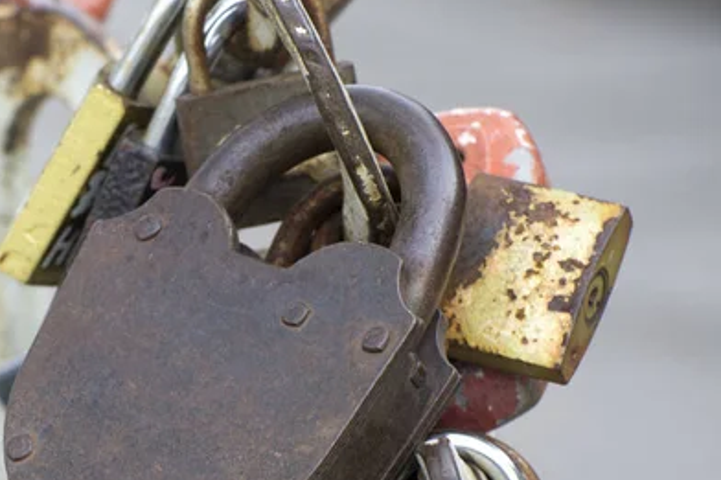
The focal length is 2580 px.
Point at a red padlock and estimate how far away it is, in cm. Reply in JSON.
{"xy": [523, 164], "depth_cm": 68.9}
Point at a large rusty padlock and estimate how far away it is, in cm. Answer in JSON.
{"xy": [227, 381], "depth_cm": 60.1}
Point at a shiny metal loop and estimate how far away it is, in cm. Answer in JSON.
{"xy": [183, 70], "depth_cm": 70.6}
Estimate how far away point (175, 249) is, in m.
0.624
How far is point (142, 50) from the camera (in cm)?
72.0
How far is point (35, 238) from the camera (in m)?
0.730
